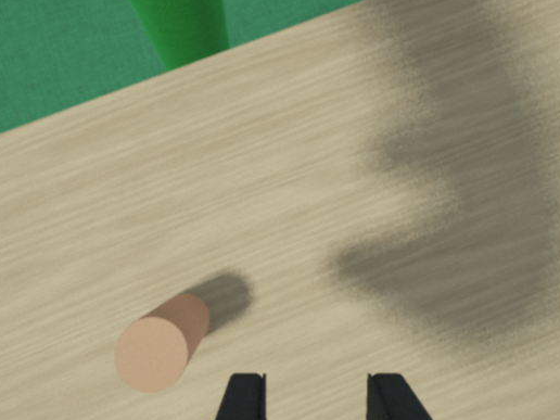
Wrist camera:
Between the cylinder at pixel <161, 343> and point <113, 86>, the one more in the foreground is the cylinder at pixel <161, 343>.
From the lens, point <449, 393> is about 27.0 cm away.
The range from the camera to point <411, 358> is 27.1 cm.
